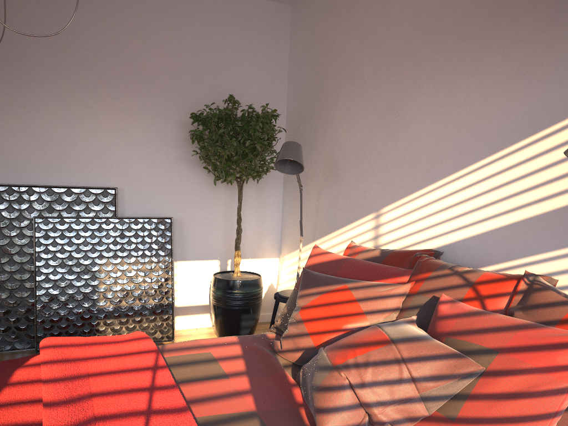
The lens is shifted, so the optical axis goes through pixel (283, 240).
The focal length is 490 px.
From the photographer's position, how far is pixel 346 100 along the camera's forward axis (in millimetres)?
3603

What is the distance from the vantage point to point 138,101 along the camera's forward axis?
3.96 m

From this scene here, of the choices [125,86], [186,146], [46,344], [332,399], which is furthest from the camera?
[186,146]

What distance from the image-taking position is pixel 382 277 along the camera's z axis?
2.53 meters

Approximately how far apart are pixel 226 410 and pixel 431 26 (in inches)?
92.5

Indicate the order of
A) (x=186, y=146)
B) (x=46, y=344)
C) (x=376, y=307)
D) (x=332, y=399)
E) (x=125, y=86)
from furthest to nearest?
(x=186, y=146) → (x=125, y=86) → (x=376, y=307) → (x=46, y=344) → (x=332, y=399)

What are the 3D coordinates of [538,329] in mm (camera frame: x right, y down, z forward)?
(844, 295, 1627)

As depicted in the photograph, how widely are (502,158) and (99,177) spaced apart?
2.96 metres

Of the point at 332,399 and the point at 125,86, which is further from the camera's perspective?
the point at 125,86

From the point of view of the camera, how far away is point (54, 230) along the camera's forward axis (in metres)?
3.67

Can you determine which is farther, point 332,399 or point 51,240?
point 51,240

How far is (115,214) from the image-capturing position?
3915 millimetres

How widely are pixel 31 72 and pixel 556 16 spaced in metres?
3.40

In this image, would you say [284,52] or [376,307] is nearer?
[376,307]

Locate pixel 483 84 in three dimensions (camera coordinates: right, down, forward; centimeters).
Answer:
(100, -79, 247)

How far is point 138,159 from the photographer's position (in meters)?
4.03

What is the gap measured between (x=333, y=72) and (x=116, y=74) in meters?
1.70

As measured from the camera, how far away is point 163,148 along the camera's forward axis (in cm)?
410

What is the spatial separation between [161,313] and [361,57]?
2.49 metres

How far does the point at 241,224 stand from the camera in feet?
14.7

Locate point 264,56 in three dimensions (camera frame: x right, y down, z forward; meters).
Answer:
(-0.17, -1.63, 4.37)

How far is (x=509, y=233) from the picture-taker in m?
2.34

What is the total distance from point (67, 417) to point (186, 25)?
345 cm
